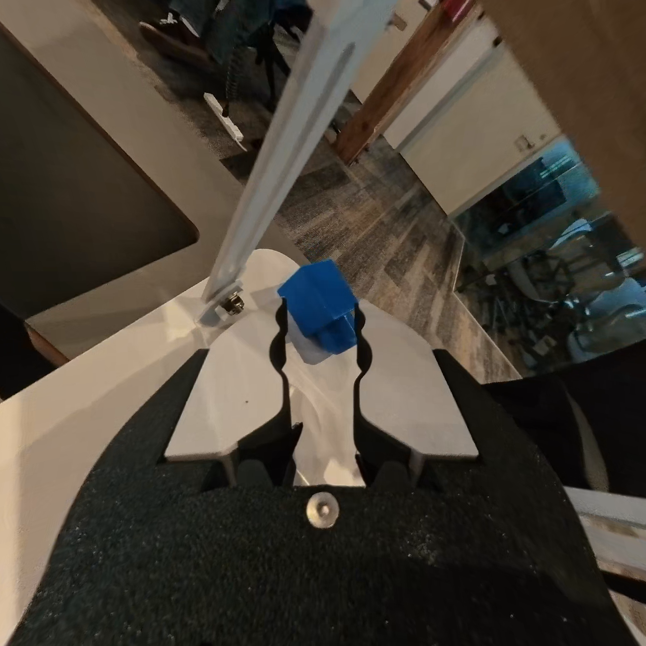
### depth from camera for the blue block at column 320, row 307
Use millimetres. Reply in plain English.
The blue block at column 320, row 307 lies at roughly 164 mm from the camera.

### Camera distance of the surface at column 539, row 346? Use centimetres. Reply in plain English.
The estimated depth of the surface at column 539, row 346 from the camera is 266.2 cm.

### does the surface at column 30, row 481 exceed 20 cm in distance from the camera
No.

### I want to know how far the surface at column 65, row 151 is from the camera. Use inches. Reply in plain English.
From the viewpoint of this photo, the surface at column 65, row 151 is 5.5 in away.

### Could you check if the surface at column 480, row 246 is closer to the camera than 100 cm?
No.

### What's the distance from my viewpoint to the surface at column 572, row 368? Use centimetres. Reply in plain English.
Measured from the camera, the surface at column 572, row 368 is 66.3 cm away.

